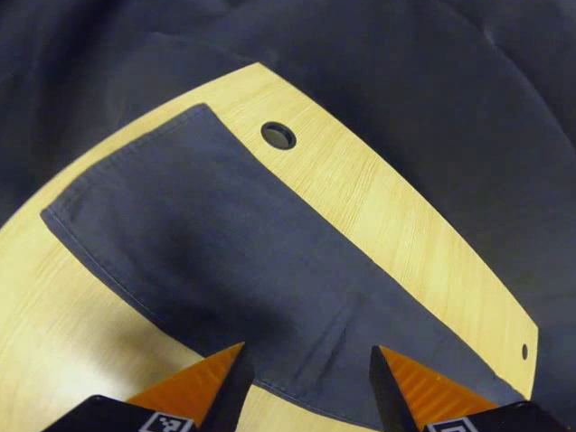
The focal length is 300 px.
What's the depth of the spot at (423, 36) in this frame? Its depth is about 34.9 cm.
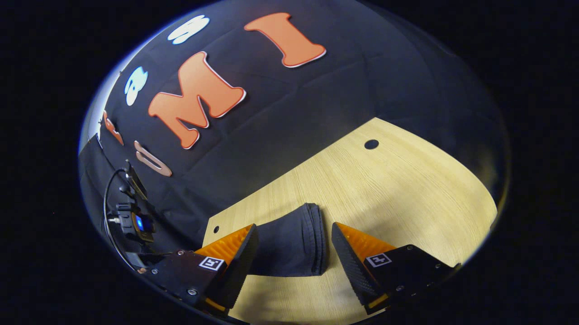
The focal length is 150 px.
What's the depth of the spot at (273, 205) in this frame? Its depth is about 50.8 cm.
